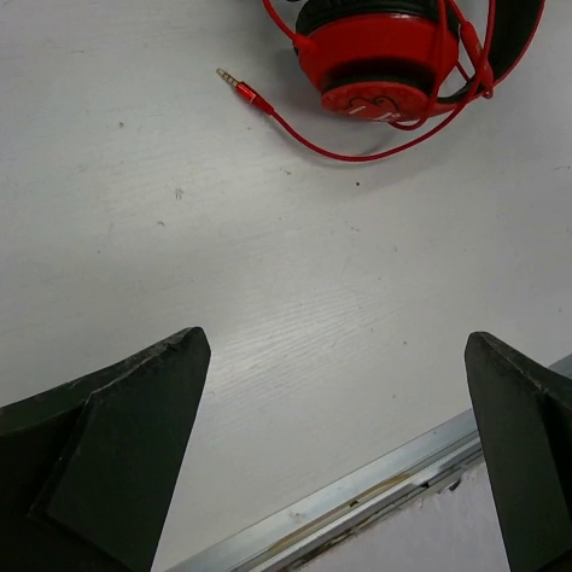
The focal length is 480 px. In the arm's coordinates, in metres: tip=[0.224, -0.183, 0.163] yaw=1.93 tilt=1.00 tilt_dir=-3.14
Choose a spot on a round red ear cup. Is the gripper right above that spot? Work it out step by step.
Round red ear cup: at (379, 53)
Where the gripper would land: (227, 320)
Error right in the image ≈ 0.052 m
Error up in the image ≈ 0.133 m
Image right, in the arm's axes = (cos(yaw), sin(yaw)) = (cos(1.93), sin(1.93)) = (-0.352, 0.936)
Image up, in the arm's axes = (-sin(yaw), cos(yaw)) = (-0.936, -0.352)
Move = error right × image right + error up × image up = 0.052 × (-0.352, 0.936) + 0.133 × (-0.936, -0.352) = (-0.143, 0.002) m
Goal = tip + move = (0.224, -0.183) + (-0.143, 0.002) = (0.081, -0.181) m
Distance to move = √((-0.143)² + 0.002²) = 0.143 m
Lined up (within 0.02 m)? 0.143 ≥ 0.02, so no
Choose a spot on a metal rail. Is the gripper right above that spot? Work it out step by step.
Metal rail: at (457, 439)
Where the gripper would land: (227, 320)
Error right in the image ≈ 0.172 m
Error up in the image ≈ -0.093 m
Image right, in the arm's axes = (cos(yaw), sin(yaw)) = (cos(1.93), sin(1.93)) = (-0.352, 0.936)
Image up, in the arm's axes = (-sin(yaw), cos(yaw)) = (-0.936, -0.352)
Move = error right × image right + error up × image up = 0.172 × (-0.352, 0.936) + (-0.093) × (-0.936, -0.352) = (0.027, 0.194) m
Goal = tip + move = (0.224, -0.183) + (0.027, 0.194) = (0.251, 0.011) m
Distance to move = √(0.027² + 0.194²) = 0.196 m
Lined up (within 0.02 m)? 0.196 ≥ 0.02, so no
